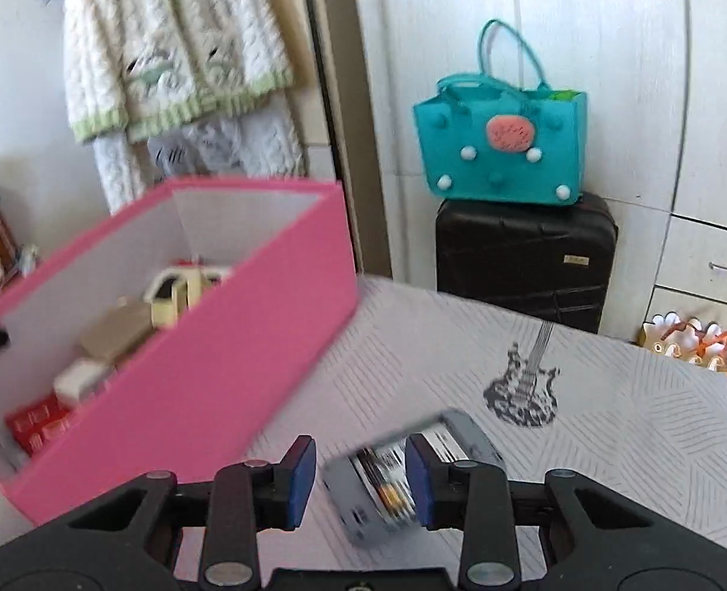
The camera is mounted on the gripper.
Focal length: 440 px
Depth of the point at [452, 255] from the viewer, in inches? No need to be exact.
Approx. 34 in.
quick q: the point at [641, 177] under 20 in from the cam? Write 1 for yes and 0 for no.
0
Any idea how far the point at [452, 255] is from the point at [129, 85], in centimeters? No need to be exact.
Approx. 82 cm.
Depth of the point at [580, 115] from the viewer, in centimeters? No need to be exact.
Approx. 68 cm.
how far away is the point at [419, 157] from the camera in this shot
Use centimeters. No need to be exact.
Approx. 104 cm.
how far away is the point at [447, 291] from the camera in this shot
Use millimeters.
Approx. 918 mm.
